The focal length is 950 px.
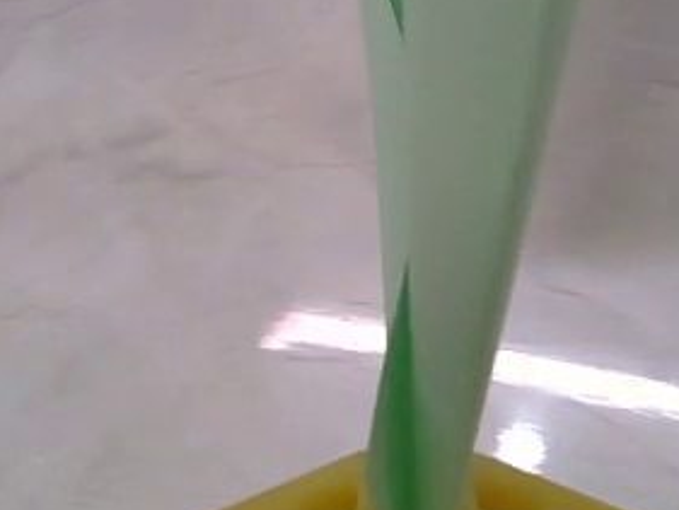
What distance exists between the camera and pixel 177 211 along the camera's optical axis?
24.9cm

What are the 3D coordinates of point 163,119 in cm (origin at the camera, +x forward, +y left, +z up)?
(24.3, 4.5, 3.5)

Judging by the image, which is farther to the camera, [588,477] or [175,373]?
[175,373]

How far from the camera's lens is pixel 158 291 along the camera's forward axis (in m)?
0.260

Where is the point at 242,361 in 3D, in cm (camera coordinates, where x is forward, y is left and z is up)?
(25.4, 2.5, -2.7)

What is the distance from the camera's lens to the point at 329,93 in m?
0.220

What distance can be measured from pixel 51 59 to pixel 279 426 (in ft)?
0.374

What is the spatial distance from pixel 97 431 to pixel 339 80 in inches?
5.19

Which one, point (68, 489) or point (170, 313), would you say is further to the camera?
point (68, 489)

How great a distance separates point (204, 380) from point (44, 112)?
84 millimetres

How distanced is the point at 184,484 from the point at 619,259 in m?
0.141

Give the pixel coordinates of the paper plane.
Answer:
(489, 42)

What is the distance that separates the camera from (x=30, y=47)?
25.6 cm

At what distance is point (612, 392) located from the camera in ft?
0.688

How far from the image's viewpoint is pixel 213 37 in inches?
9.04

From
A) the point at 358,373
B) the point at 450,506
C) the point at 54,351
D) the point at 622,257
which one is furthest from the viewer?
the point at 54,351

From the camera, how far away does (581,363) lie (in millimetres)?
211

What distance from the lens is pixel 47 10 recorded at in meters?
0.250
